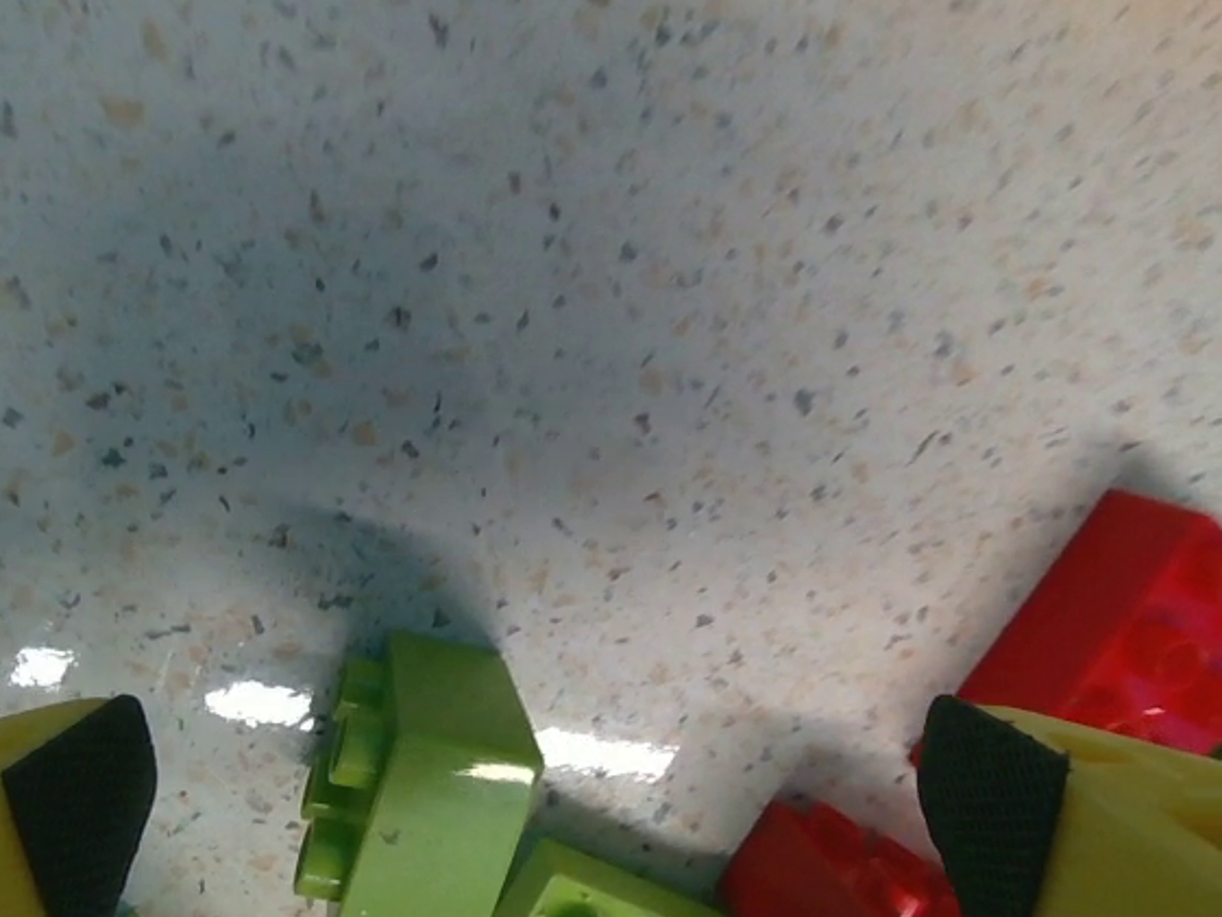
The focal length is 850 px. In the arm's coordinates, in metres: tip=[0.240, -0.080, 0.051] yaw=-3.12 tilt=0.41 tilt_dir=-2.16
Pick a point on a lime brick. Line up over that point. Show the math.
Lime brick: pixel (419, 787)
Spot straight below the gripper: (474, 616)
Offset right in the picture ~ -0.012 m
Offset up in the picture ~ -0.010 m
Picture right, in the arm's axes = (cos(yaw), sin(yaw)) = (cos(-3.12), sin(-3.12)) = (-1.000, -0.022)
Picture up, in the arm's axes = (-sin(yaw), cos(yaw)) = (0.022, -1.000)
Move = offset right * picture right + offset up * picture up = -0.012 * (-1.000, -0.022) + (-0.010) * (0.022, -1.000) = (0.012, 0.010) m
Target = tip + move = (0.240, -0.080) + (0.012, 0.010) = (0.252, -0.070) m
Length of the move = sqrt(0.012**2 + 0.010**2) = 0.016 m
Already lined up (within 0.02 m)? 0.016 < 0.02, so yes
